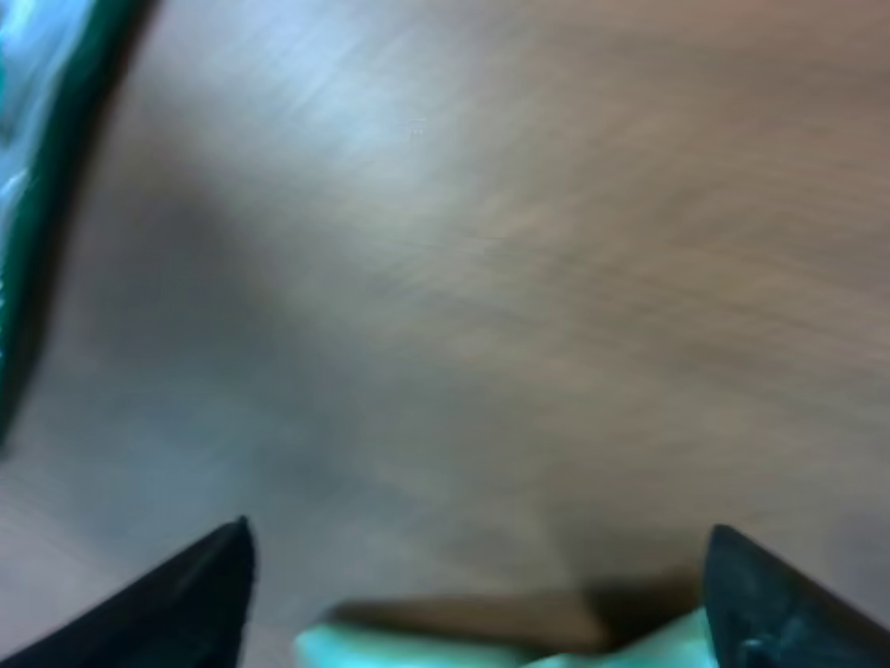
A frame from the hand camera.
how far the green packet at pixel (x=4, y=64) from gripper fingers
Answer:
About 0.19 m.
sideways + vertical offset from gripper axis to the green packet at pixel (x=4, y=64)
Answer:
0.14 m to the left, 0.07 m up.
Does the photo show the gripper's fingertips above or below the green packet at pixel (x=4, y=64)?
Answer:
Below.
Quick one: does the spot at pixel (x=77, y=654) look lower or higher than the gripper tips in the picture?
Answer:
Lower.
